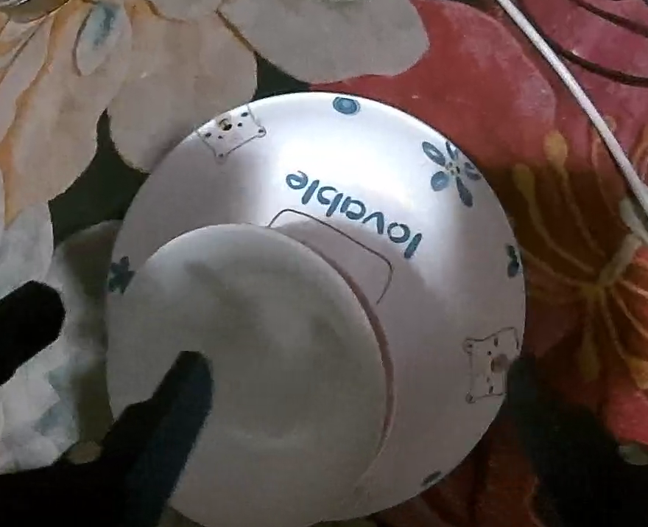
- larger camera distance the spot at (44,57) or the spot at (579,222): The spot at (44,57)
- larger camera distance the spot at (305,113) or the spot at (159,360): The spot at (305,113)
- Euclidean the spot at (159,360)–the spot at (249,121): 4.4 inches
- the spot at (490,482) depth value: 8.3 inches
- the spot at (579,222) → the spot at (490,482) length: 6.0 inches
